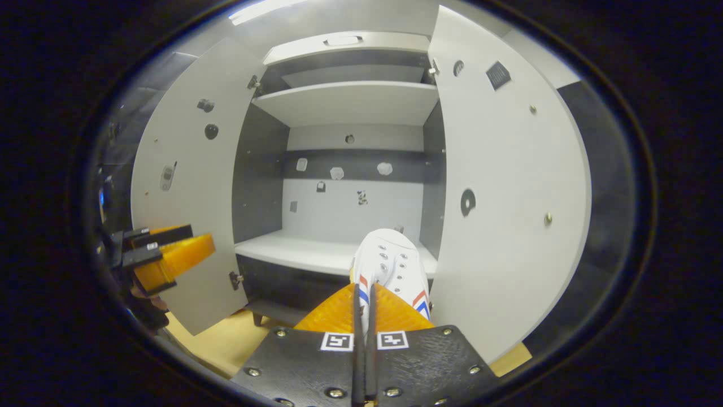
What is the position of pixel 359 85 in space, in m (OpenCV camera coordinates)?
(-0.007, -0.321, 0.332)

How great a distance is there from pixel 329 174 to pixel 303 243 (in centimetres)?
28.6

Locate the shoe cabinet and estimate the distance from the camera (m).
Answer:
(345,169), 0.615 m

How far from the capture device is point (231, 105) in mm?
272

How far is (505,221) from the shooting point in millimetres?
136

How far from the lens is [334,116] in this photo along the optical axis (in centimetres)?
51.3

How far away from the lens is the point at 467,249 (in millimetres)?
209

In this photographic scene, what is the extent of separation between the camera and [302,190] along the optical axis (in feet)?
2.066

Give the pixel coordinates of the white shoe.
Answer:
(391, 265)

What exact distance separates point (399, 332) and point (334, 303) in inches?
2.08

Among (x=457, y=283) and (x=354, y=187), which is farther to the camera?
(x=354, y=187)

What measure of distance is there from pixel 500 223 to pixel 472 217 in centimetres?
6.4

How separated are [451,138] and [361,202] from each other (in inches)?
15.69

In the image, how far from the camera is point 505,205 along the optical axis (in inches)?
5.41

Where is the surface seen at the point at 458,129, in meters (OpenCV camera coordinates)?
(0.154, -0.142, 0.236)

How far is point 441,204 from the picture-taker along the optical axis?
37.8 centimetres

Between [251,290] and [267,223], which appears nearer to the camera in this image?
[251,290]

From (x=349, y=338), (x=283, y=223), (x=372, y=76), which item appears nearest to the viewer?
(x=349, y=338)

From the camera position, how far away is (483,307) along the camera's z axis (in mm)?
137
